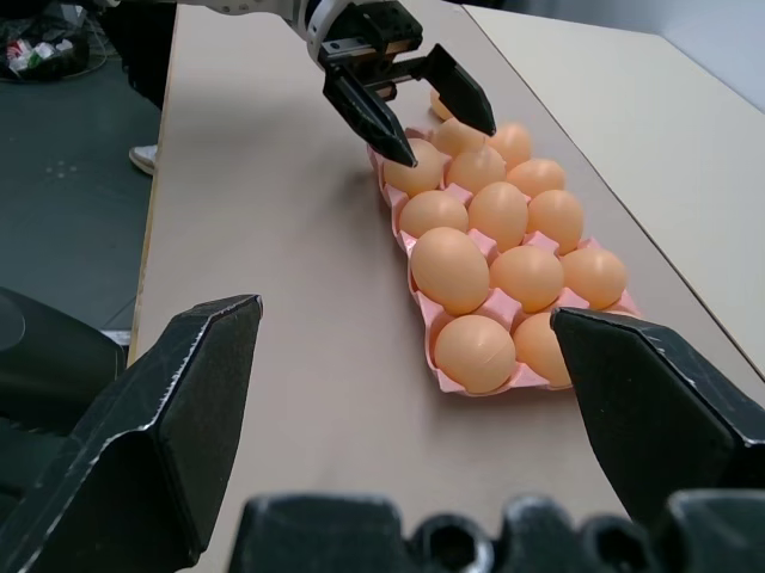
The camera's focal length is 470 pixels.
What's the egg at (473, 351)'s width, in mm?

39 mm.

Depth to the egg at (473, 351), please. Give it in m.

0.22 m.

